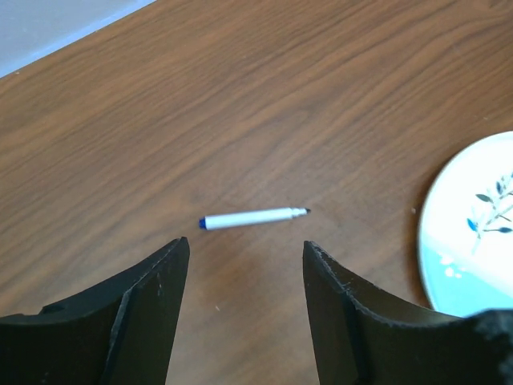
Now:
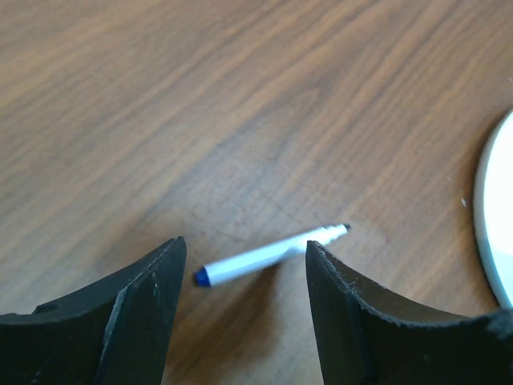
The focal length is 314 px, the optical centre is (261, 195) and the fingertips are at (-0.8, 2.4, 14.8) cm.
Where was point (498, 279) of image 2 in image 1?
[424, 273]
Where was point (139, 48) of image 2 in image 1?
[190, 75]
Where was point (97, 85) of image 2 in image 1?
[161, 96]
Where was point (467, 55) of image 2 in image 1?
[447, 95]
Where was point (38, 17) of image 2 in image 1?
[135, 53]
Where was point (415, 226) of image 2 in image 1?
[366, 221]
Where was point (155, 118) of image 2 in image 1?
[191, 120]
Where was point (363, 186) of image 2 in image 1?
[329, 184]
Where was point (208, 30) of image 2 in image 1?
[236, 64]
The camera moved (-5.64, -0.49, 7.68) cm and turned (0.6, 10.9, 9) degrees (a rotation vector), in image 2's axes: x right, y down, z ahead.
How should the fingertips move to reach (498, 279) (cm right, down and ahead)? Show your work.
Match in image 1: (424, 273)
Lens distortion: small
Corrected for the turn = (424, 273) rotated by (-0.6, -10.9, -9) degrees = (364, 250)
Shift in x = 364 - 498 = -134 px
Pixels from centre = 364 - 261 = 103 px
Depth = (focal length * move right - pixels from centre * move ahead) / shift = (314 * (-5.64) - 103 * 7.68) / (-134) = (-1770.96 - 791.04) / (-134) = -2562 / (-134) = 19.1 cm
Right of the camera: about 14.6 cm
Down from the camera: about 5.2 cm
From the fingertips = (right, down, depth) - fingertips = (14.6, 5.2, 19.1) - (-0.8, 2.4, 14.8) = (15.4, 2.8, 4.3) cm
Would closing now pinch that exact spot? no
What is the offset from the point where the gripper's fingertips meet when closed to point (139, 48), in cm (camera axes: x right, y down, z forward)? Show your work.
Match in image 1: (190, 75)
Lens distortion: small
Corrected for the turn = (190, 75) rotated by (-0.6, -10.9, -9) degrees = (105, 89)
Shift in y = 89 - 48 = 41 px
Pixels from centre = 89 - 195 = -106 px
Depth = (focal length * move down - pixels from centre * move ahead) / shift = (314 * (-0.49) - (-106) * 7.68) / 41 = (-153.86 - (-814.08)) / 41 = 660.22 / 41 = 16.1 cm
Right of the camera = (x - centre x) * depth / focal length = (139 - 261) * 16.1 / 314 = -6.3 cm
Down from the camera = (y - centre y) * depth / focal length = (48 - 195) * 16.1 / 314 = -7.5 cm
From the fingertips = (right, down, depth) - fingertips = (-6.3, -7.5, 16.1) - (-0.8, 2.4, 14.8) = (-5.5, -9.9, 1.3) cm
Would closing now pinch that exact spot? no
